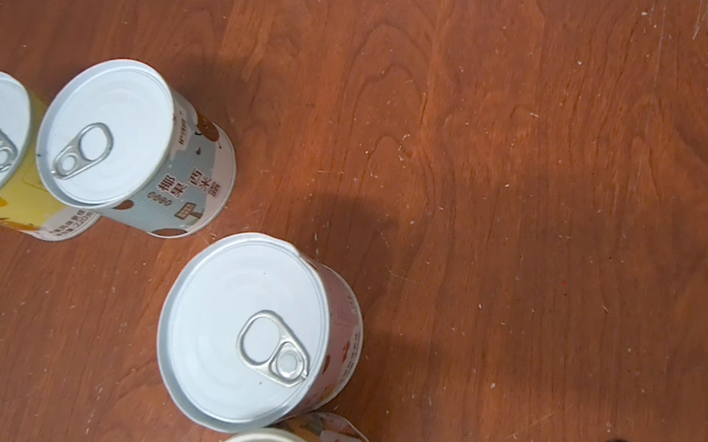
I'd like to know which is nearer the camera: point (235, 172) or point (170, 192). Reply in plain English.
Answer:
point (170, 192)
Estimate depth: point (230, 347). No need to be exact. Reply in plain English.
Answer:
Point (230, 347) sits about 0.19 m away.
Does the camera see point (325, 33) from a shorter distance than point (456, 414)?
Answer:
No
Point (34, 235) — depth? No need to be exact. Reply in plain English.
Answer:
Roughly 0.29 m.
